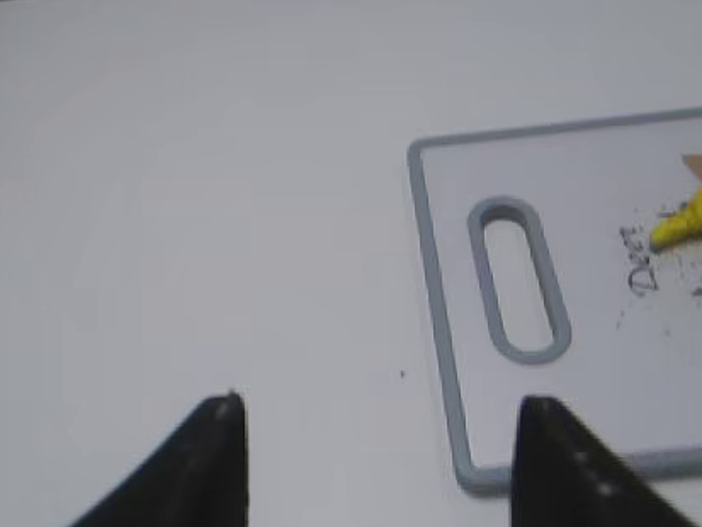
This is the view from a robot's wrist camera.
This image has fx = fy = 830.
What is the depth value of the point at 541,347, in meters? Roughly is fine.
about 0.41 m

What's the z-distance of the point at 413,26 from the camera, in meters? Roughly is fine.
about 0.61 m

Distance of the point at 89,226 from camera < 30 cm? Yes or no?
no

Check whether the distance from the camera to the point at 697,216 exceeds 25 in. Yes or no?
no

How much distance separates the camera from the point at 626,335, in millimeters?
about 411 mm

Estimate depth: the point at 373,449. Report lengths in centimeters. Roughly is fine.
about 39 cm

